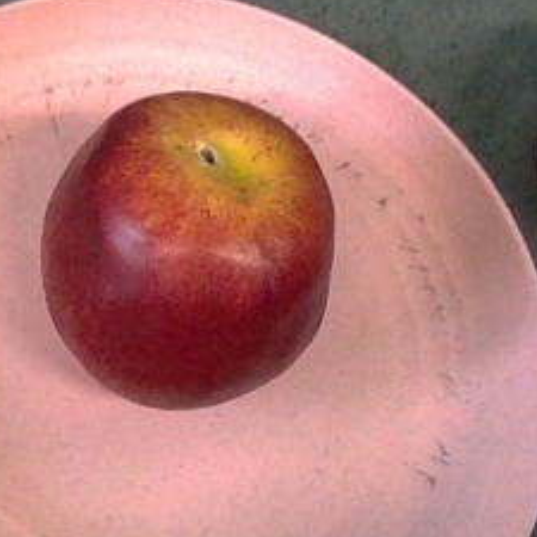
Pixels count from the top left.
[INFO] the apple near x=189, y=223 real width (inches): 2.9
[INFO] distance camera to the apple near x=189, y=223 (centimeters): 22.5
